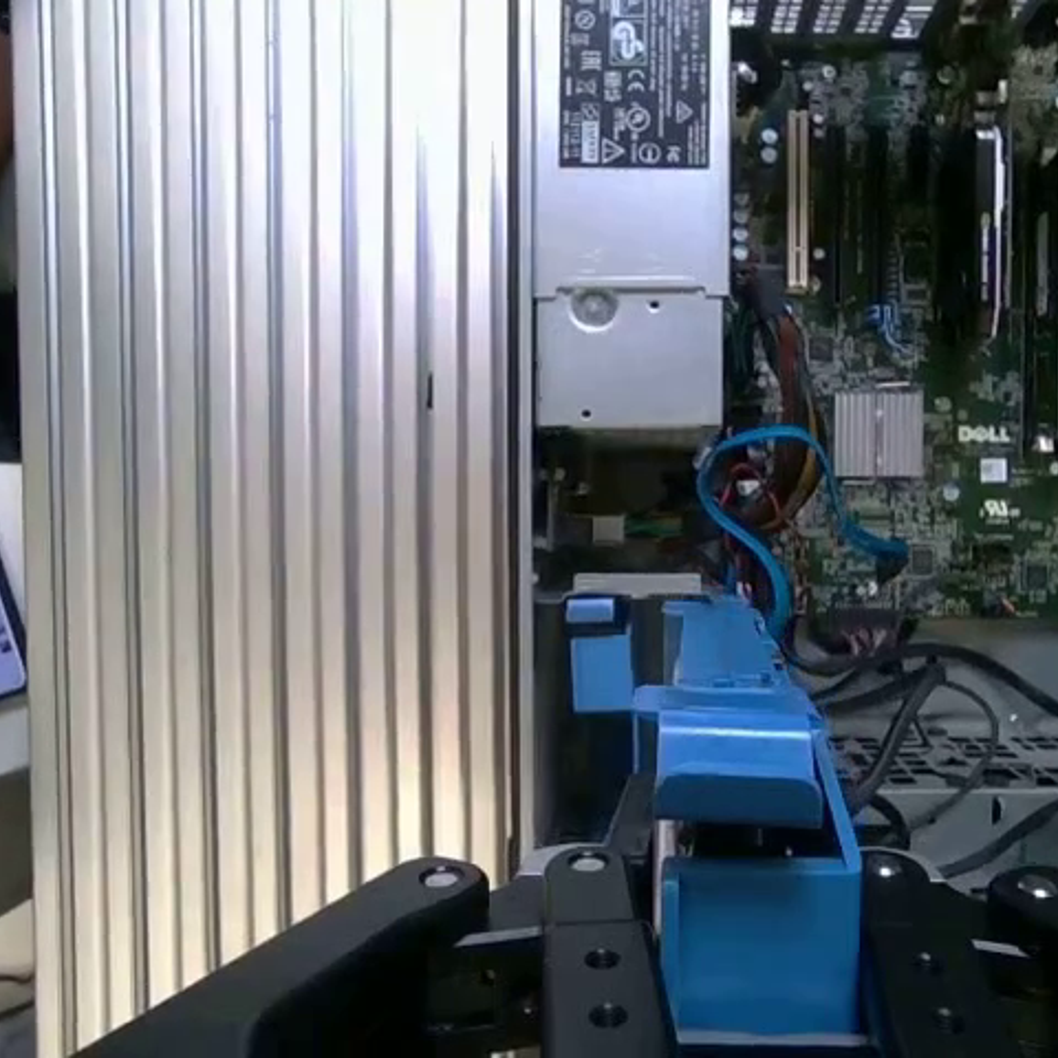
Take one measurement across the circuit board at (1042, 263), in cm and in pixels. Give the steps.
Physical size ≈ 28.0 cm
Endpoints: (1036, 49), (1053, 615)
Apparent size = sqrt((1053 - 1036)^2 + (615 - 49)^2) = 566 px
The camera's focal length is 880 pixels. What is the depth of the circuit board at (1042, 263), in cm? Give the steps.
Depth = focal length * physical size / apparent size = 880 * 28.0 / 566 = 43.5 cm
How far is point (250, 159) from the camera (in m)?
0.455
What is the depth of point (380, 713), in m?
0.462
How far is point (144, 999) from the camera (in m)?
0.466
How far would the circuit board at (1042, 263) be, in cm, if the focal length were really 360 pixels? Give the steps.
Depth = focal length * physical size / apparent size = 360 * 28.0 / 566 = 17.8 cm
